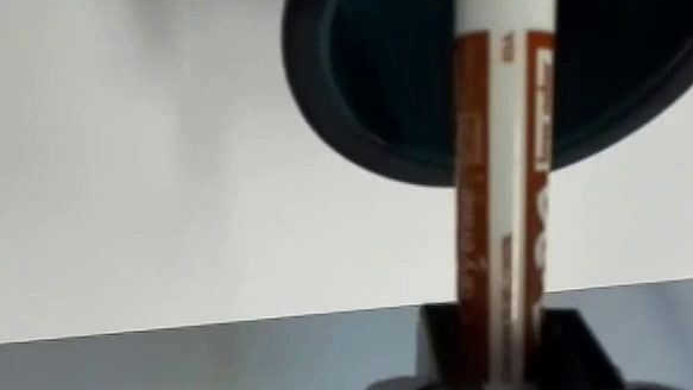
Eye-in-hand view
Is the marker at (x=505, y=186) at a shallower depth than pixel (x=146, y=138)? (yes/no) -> Yes.
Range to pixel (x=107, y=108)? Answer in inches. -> Depth: 11.8 inches.
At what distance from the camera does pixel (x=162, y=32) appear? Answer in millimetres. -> The camera is 280 millimetres from pixel (x=162, y=32).
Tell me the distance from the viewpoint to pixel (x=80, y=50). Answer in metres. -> Roughly 0.280 metres.
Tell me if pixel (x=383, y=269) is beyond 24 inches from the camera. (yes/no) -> No.
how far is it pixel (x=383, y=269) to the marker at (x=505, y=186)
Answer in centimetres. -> That's roughly 24.7 centimetres.
